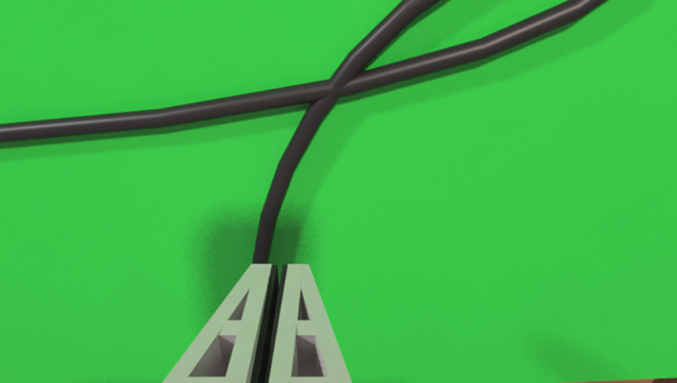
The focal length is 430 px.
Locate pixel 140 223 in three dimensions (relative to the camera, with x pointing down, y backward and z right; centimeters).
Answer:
(1.0, -14.0, -6.4)

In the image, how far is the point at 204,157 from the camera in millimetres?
127

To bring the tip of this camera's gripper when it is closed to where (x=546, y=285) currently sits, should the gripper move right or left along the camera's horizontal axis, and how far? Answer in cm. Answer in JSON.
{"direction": "right", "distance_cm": 8.6}

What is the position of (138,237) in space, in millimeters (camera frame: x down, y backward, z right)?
(15, -143, -66)

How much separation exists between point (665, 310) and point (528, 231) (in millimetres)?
72

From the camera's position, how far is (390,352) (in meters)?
0.175

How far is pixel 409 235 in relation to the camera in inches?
5.63

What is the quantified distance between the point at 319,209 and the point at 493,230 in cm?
5.8

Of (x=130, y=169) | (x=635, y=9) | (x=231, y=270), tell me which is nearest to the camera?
(x=635, y=9)

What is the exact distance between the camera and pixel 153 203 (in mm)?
136

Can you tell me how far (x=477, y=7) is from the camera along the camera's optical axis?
105 mm

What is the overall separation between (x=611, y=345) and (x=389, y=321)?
9.1 centimetres

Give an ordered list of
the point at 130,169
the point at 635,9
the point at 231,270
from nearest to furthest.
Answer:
the point at 635,9 → the point at 130,169 → the point at 231,270

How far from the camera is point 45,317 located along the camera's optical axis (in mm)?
163

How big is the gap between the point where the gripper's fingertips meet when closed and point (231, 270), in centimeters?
7.3

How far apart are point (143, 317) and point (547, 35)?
0.535ft

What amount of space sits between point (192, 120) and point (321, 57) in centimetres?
3.8

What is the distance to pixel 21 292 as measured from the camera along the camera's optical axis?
0.156 metres

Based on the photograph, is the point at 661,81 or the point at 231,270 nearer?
the point at 661,81

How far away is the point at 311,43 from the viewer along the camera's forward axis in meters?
0.110

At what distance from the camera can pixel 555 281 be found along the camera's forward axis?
154 millimetres

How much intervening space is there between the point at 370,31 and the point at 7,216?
0.127 meters

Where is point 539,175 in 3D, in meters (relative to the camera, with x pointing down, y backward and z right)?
(-0.005, -0.131, 0.061)

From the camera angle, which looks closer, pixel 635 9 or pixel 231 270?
pixel 635 9

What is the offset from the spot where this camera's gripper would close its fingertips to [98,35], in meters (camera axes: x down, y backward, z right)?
(-0.057, -0.025, -0.049)
